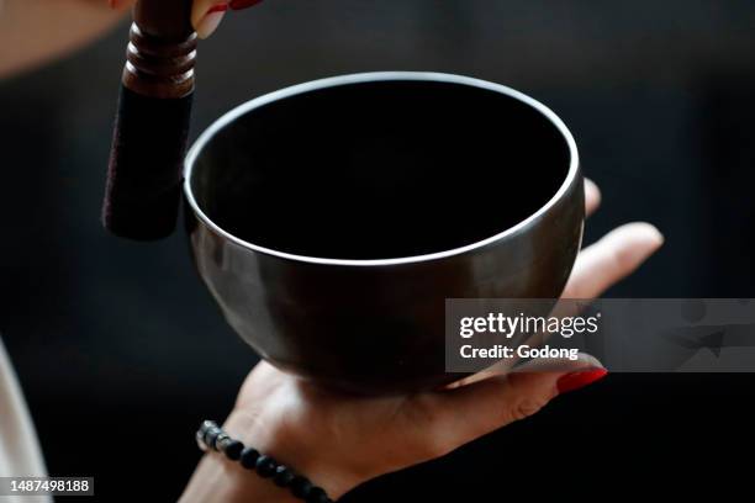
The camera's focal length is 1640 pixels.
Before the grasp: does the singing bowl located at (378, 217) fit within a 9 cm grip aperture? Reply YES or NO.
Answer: NO
